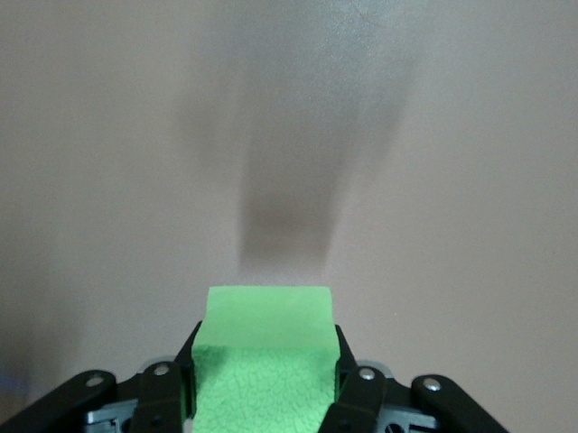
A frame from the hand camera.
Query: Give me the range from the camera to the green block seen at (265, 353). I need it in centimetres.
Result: It's 12.5 centimetres away.
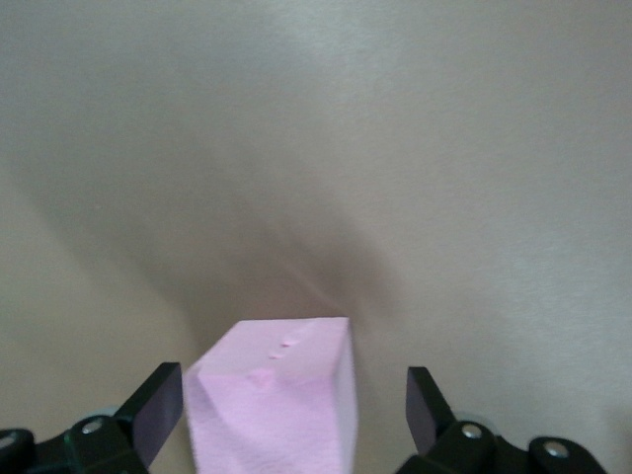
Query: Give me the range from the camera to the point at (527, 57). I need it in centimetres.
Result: It's 16.9 centimetres away.
